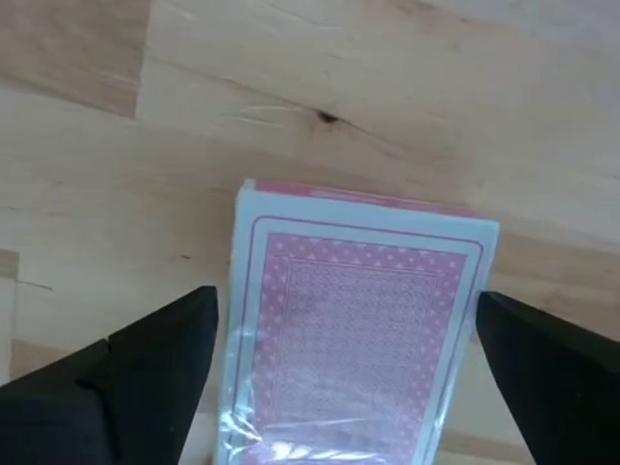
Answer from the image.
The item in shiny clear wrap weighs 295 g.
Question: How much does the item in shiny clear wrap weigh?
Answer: 295 g

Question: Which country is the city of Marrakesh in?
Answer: Marrakesh is in Morocco.

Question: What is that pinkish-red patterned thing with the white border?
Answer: It looks like a pack of playing cards in clear wrap.

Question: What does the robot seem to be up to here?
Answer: It seems to be grasping a wrapped pack of cards on a wooden surface.

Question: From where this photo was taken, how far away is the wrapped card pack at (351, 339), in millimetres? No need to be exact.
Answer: 111

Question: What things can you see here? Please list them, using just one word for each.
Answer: Cards, gripper, wood

